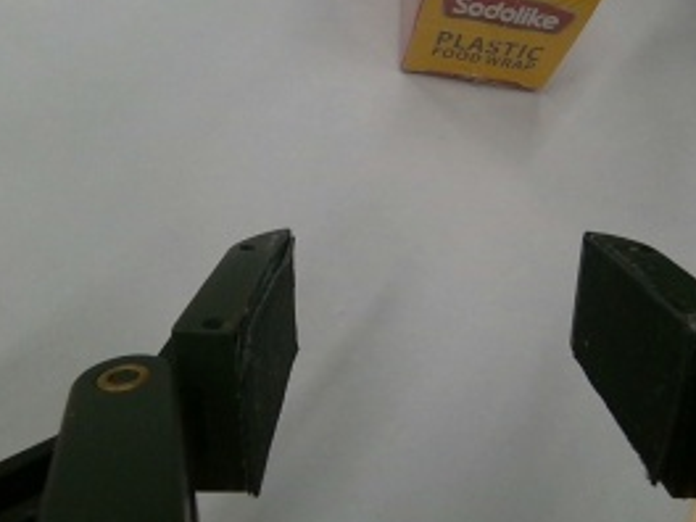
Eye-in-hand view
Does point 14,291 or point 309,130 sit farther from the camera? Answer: point 309,130
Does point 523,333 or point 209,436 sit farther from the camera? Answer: point 523,333
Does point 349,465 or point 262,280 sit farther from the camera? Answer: point 349,465
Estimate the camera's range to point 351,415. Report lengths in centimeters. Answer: 15.8cm
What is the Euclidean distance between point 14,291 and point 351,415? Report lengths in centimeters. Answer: 9.8cm
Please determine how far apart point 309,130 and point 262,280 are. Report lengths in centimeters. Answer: 11.0cm
